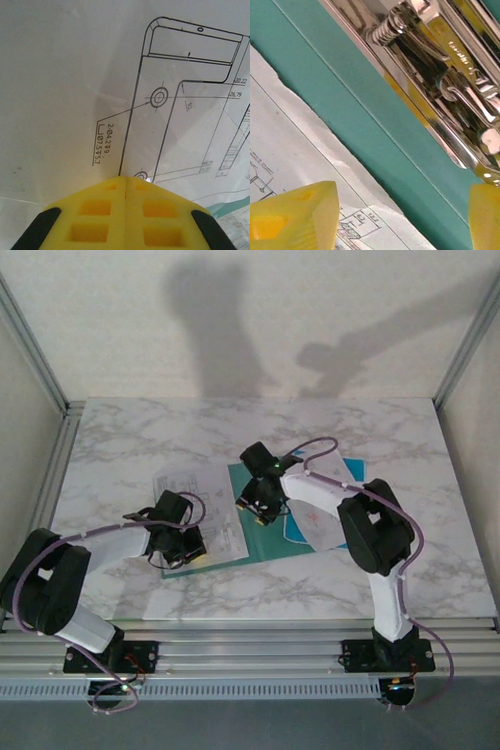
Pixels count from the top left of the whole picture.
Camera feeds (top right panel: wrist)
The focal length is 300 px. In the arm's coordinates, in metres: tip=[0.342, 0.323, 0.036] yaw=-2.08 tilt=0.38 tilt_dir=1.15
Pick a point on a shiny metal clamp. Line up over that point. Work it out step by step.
Shiny metal clamp: at (441, 47)
Where the gripper would land: (424, 158)
Offset right in the picture ≈ 0.006 m
Offset up in the picture ≈ 0.045 m
Picture right, in the arm's axes = (cos(yaw), sin(yaw)) = (cos(-2.08), sin(-2.08)) = (-0.487, -0.873)
Picture up, in the arm's axes = (-sin(yaw), cos(yaw)) = (0.873, -0.487)
Move = offset right × picture right + offset up × picture up = 0.006 × (-0.487, -0.873) + 0.045 × (0.873, -0.487) = (0.036, -0.027) m
Goal = tip + move = (0.342, 0.323) + (0.036, -0.027) = (0.378, 0.296) m
Length of the move = √(0.036² + (-0.027)²) = 0.045 m
Lined up already (within 0.02 m)? 0.045 ≥ 0.02, so no
